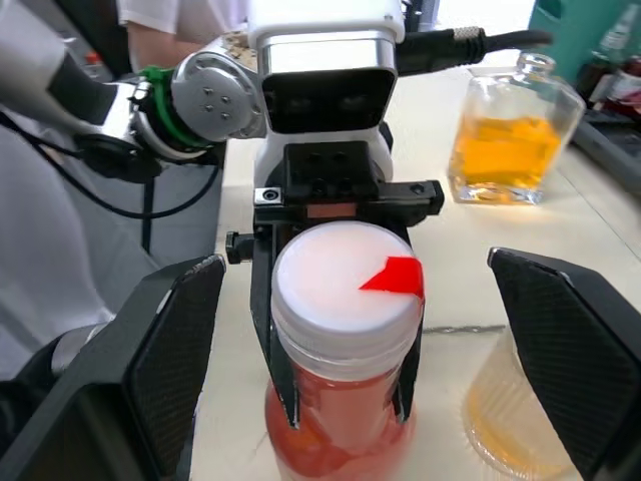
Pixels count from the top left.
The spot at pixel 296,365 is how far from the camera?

3.9 in.

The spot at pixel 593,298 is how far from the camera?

2.7 in.

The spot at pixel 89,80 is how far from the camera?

11.1 in.

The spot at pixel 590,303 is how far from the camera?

2.7 in.

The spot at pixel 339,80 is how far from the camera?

4.6 in.

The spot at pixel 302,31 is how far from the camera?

4.4 in.

